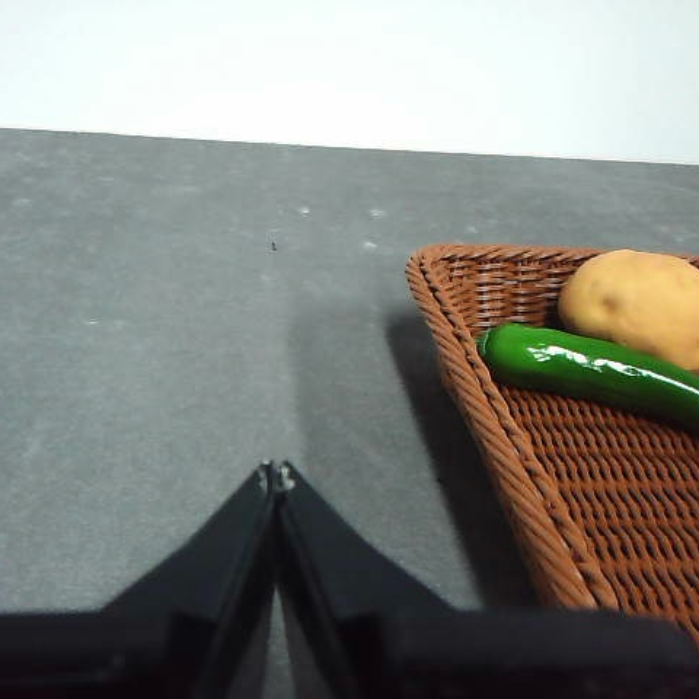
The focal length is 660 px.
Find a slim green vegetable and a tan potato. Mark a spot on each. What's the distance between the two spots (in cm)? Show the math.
Slim green vegetable: pixel (524, 357), depth ≈ 33.4 cm
Tan potato: pixel (648, 302), depth ≈ 32.3 cm
Offset in the image plane ≈ 6.2 cm
Depth offset = 33.4 - 32.3 = 1.1 cm
Total distance = √(offset in the image plane² + depth offset²) = √(6.2² + 1.1²) = 6.3 cm
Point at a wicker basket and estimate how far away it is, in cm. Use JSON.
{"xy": [616, 501], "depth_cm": 28.2}
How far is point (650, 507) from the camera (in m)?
0.280
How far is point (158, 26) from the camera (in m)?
0.666
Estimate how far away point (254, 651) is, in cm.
10.3
